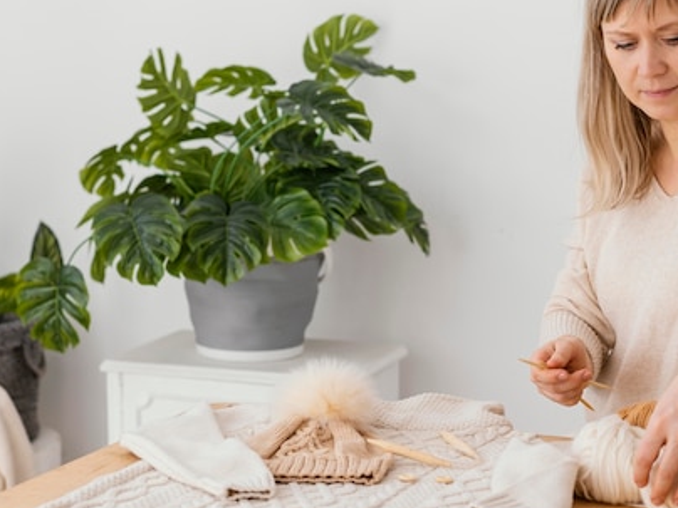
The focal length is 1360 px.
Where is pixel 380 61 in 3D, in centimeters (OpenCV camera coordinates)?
(8, -39, 277)

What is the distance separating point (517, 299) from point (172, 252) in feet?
2.51

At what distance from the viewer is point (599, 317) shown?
169 cm

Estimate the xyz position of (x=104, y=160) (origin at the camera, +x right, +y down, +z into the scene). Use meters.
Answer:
(-0.46, -0.18, 2.66)

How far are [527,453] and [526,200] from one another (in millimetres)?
1532

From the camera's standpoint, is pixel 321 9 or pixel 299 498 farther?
pixel 321 9

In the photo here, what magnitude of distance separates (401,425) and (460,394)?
1440 millimetres

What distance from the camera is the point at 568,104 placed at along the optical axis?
8.65ft

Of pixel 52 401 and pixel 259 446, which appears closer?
pixel 259 446

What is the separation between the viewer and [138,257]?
2.38 meters

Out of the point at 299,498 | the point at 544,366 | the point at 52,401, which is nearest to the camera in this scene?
the point at 299,498

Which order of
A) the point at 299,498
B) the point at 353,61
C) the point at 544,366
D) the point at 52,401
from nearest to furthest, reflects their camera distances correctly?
1. the point at 299,498
2. the point at 544,366
3. the point at 353,61
4. the point at 52,401

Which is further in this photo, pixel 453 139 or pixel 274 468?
pixel 453 139

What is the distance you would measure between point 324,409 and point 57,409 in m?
1.97

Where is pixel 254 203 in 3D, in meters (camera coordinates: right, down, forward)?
(-0.16, -0.09, 2.50)

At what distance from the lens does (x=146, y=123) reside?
2980 millimetres

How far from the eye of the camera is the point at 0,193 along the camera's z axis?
3177 millimetres

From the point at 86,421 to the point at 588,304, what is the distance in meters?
1.76

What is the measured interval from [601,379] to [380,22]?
1.26 m

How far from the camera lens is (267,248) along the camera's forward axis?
8.04 feet

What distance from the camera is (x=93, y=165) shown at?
2.68 m

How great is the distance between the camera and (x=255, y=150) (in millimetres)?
2598

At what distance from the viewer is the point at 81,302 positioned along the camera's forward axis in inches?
100
